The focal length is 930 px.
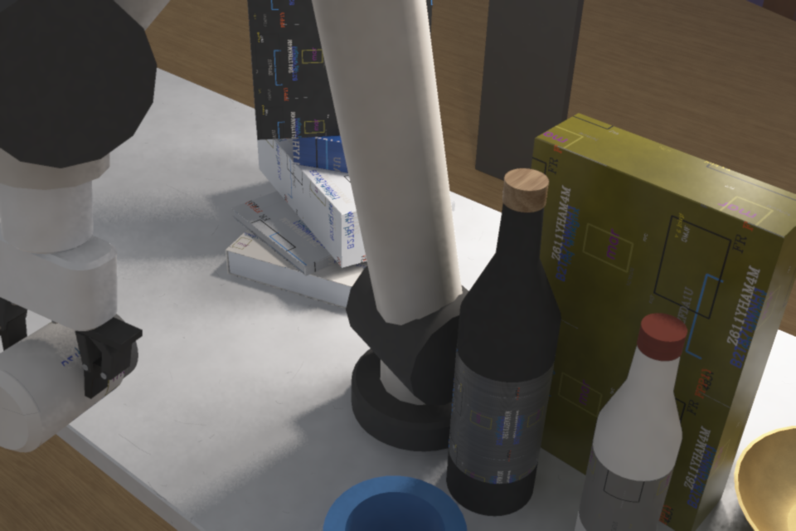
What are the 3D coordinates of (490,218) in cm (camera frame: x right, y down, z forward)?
(11.5, -5.8, 115.5)

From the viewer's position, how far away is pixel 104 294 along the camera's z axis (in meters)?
0.581

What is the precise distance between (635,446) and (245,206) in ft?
1.916

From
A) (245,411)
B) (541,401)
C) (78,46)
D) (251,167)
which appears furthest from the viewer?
(251,167)

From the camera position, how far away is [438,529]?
2.387 ft

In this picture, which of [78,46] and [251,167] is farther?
[251,167]

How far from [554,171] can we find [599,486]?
23.5cm

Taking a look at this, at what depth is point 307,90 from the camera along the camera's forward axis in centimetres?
96.6

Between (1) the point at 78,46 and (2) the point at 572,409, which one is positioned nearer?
(1) the point at 78,46

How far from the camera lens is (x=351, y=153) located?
67.9 centimetres

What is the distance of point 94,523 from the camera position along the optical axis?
1.733 m

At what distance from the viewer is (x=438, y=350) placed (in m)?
0.770

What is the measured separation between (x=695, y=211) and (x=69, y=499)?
149.8 cm

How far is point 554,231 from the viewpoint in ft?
2.363

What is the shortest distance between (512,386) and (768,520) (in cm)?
26.4

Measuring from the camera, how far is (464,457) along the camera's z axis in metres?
0.752

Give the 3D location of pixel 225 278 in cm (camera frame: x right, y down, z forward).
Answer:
(-19.3, 1.4, 103.9)
